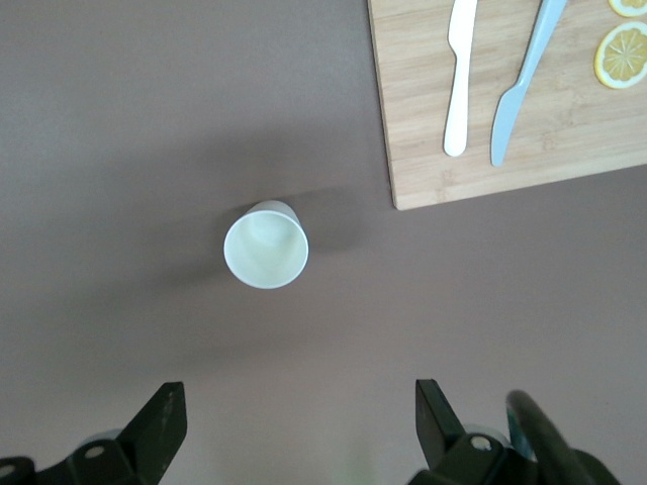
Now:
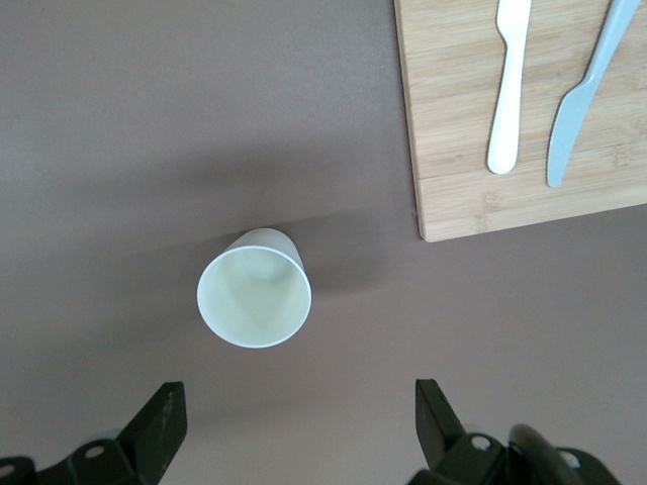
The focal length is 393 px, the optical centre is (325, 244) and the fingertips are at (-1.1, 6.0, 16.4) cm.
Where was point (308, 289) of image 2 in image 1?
[306, 244]
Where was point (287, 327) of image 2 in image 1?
[290, 273]
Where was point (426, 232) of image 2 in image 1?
[397, 202]
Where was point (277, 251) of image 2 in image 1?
[284, 215]
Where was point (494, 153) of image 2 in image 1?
[449, 139]
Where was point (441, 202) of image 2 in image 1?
[409, 178]
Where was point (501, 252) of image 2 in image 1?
[459, 218]
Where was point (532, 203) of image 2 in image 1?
[480, 179]
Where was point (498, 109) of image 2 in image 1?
[451, 106]
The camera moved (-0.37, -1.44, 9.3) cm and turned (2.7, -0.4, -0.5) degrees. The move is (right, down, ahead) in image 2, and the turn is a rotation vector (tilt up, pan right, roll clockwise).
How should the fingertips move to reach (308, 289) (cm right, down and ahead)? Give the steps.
In image 1: (306, 244)
Lens distortion: small
Corrected for the turn = (306, 244) rotated by (-2.7, 0.4, 0.5) degrees = (309, 262)
Disparity in y = 262 − 289 = -27 px
Pixels from centre = 262 − 244 = 18 px
Depth = (focal length × move down − pixels from centre × move ahead) / disparity = (393 × (-1.44) − 18 × 9.3) / (-27) = (-565.92 − 167.4) / (-27) = -733.32 / (-27) = 27.2 cm
Right of the camera = (x − centre x) × depth / focal length = (308 − 325) × 27.2 / 393 = -1.2 cm
Down from the camera = (y − centre y) × depth / focal length = (289 − 244) × 27.2 / 393 = 3.1 cm
Offset = (right, down, depth) − fingertips = (-1.2, 3.1, 27.2) − (-1.1, 6.0, 16.4) = (-0.1, -2.9, 10.8) cm
Between the fingers? no
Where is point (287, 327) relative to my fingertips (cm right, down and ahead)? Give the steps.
In image 1: (290, 273)
Lens distortion: small
Corrected for the turn = (290, 273) rotated by (-2.7, 0.4, 0.5) degrees = (292, 291)
Disparity in y = 291 − 327 = -36 px
Pixels from centre = 291 − 244 = 47 px
Depth = (focal length × move down − pixels from centre × move ahead) / disparity = (393 × (-1.44) − 47 × 9.3) / (-36) = (-565.92 − 437.1) / (-36) = -1003.02 / (-36) = 27.9 cm
Right of the camera = (x − centre x) × depth / focal length = (287 − 325) × 27.9 / 393 = -2.7 cm
Down from the camera = (y − centre y) × depth / focal length = (327 − 244) × 27.9 / 393 = 5.9 cm
Offset = (right, down, depth) − fingertips = (-2.7, 5.9, 27.9) − (-1.1, 6.0, 16.4) = (-1.6, -0.1, 11.5) cm
Between the fingers? no
